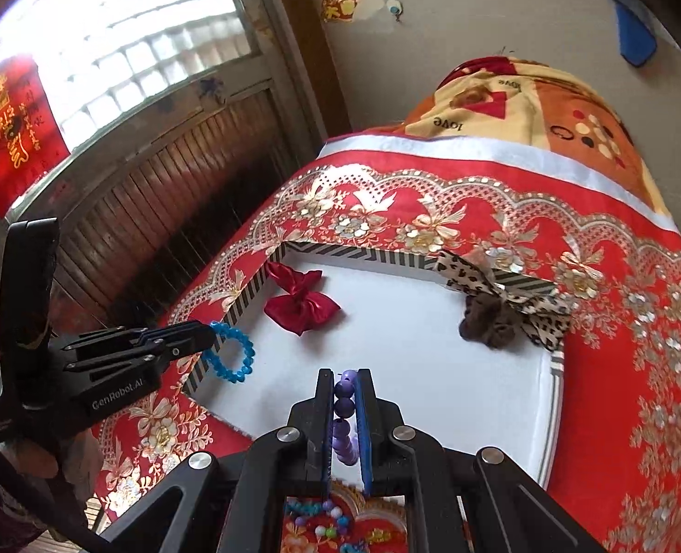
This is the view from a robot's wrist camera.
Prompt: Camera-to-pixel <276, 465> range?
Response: 60 mm

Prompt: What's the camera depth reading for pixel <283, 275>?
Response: 327 mm

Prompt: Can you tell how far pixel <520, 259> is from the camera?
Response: 302 mm

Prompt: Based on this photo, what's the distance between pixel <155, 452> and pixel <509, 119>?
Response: 715 mm

